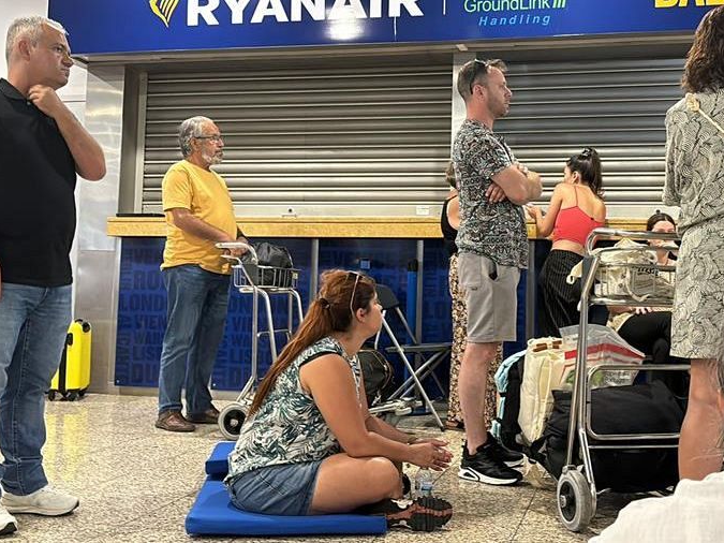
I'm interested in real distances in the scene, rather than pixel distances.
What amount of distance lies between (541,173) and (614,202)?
0.55 meters

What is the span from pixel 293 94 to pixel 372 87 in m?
0.63

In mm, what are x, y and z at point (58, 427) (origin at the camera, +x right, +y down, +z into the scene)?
(-1629, 837, 4598)

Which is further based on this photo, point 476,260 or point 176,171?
point 176,171

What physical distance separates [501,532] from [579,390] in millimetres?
534

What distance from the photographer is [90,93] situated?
661 centimetres

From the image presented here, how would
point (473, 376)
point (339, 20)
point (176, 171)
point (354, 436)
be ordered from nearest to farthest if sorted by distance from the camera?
1. point (354, 436)
2. point (473, 376)
3. point (176, 171)
4. point (339, 20)

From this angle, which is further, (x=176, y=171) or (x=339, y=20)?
(x=339, y=20)

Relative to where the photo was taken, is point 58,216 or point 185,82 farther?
point 185,82

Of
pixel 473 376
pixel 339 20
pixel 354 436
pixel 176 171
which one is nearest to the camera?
pixel 354 436

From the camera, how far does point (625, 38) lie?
5660mm

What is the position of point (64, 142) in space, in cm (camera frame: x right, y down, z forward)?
(-98, -43, 282)

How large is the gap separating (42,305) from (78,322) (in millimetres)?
3425

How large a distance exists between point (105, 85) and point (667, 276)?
4.73 metres

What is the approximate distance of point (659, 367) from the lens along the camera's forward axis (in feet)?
9.40

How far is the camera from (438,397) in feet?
18.3

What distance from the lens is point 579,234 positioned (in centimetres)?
451

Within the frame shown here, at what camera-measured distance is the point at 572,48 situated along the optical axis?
19.3 feet

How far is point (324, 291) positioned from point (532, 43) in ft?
12.0

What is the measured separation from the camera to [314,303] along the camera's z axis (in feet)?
9.10

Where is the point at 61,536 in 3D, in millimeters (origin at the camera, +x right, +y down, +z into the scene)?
(-906, 798, 2586)

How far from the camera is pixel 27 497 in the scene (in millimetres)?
2814

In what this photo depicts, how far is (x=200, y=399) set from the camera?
4.82m
